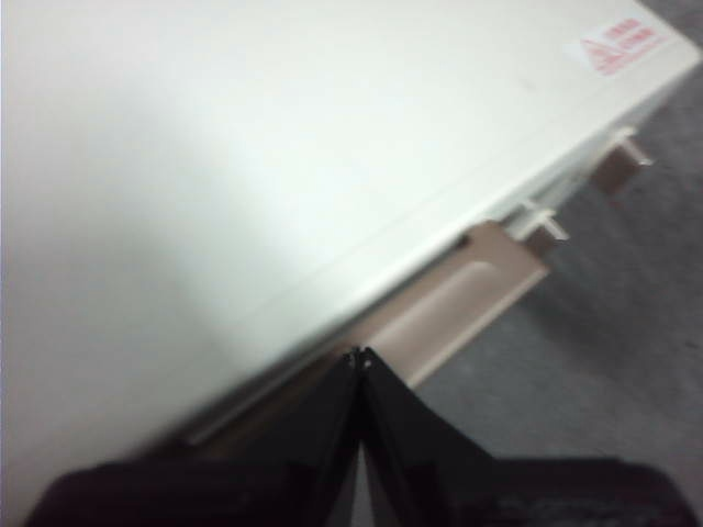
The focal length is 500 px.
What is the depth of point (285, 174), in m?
0.16
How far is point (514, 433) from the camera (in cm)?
33.9
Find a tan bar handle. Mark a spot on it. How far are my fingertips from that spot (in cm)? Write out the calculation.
Where the fingertips would meet: at (363, 384), depth ≈ 12.3 cm
Tan bar handle: at (461, 290), depth ≈ 15.9 cm
Ahead = object depth − fingertip depth = 15.9 − 12.3 = 3.6 cm
Right of the fingertips ≈ 3.2 cm
Down from the fingertips ≈ -2.1 cm
Distance = √(ahead² + right² + down²) = √(3.6² + 3.2² + (-2.1)²) = 5.3 cm
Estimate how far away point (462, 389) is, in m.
0.35
